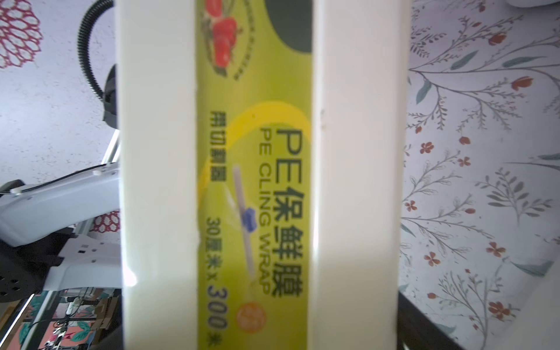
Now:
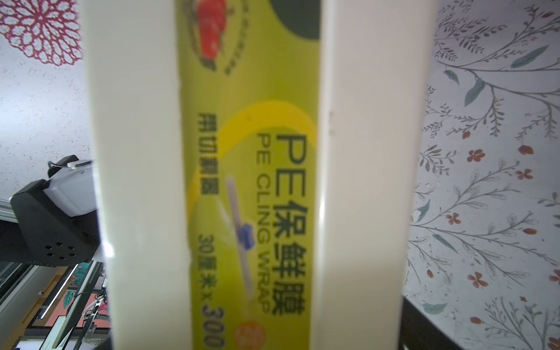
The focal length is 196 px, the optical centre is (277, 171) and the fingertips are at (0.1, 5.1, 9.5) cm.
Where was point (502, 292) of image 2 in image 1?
[451, 267]
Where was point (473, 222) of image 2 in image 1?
[427, 207]
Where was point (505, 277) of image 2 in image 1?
[453, 253]
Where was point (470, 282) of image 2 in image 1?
[426, 262]
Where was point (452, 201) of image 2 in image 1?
[409, 190]
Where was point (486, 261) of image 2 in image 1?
[438, 241]
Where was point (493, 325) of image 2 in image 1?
[446, 298]
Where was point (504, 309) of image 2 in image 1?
[453, 282]
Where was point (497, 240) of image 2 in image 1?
[445, 221]
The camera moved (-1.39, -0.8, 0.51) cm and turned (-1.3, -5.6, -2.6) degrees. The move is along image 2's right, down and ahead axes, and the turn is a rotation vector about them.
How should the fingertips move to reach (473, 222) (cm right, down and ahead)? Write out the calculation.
Match in image 1: (427, 207)
Lens distortion: small
With the camera's turn undone = (427, 207) rotated by (1.3, 5.6, 2.6) degrees = (457, 213)
Disparity in x = 457 - 473 = -16 px
Pixels from centre = 457 - 277 = 180 px
Depth = (focal length × move right - pixels from centre × move ahead) / disparity = (196 × (-1.39) - 180 × 0.51) / (-16) = (-272.44 - 91.8) / (-16) = -364.24 / (-16) = 22.8 cm
Right of the camera ≈ 22.9 cm
Down from the camera ≈ 5.5 cm
Offset = (right, down, depth) - fingertips = (22.9, 5.5, 22.8) - (0.1, 5.1, 9.5) = (22.8, 0.4, 13.3) cm
Between the fingers? no
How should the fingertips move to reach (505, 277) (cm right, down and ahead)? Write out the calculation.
Match in image 1: (453, 253)
Lens distortion: small
With the camera's turn undone = (453, 253) rotated by (1.3, 5.6, 2.6) degrees = (485, 265)
Disparity in x = 485 - 505 = -20 px
Pixels from centre = 485 - 277 = 208 px
Depth = (focal length × move right - pixels from centre × move ahead) / disparity = (196 × (-1.39) - 208 × 0.51) / (-20) = (-272.44 - 106.08) / (-20) = -378.52 / (-20) = 18.9 cm
Right of the camera ≈ 22.1 cm
Down from the camera ≈ 9.6 cm
Offset = (right, down, depth) - fingertips = (22.1, 9.6, 18.9) - (0.1, 5.1, 9.5) = (22.0, 4.5, 9.4) cm
Between the fingers? no
